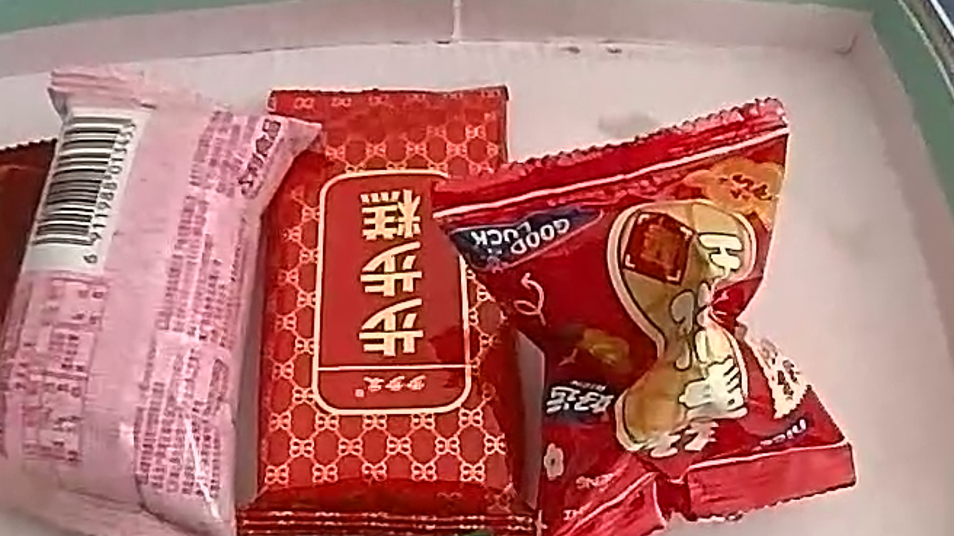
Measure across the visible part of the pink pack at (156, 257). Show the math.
Physical size ≈ 9.7 cm
Opposite edges: (85, 532), (199, 95)
Apparent size = √((199 - 85)² + (532 - 95)²) = 452 px
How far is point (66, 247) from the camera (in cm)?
17.3
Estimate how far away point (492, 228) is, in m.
0.16
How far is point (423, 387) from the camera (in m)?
0.18
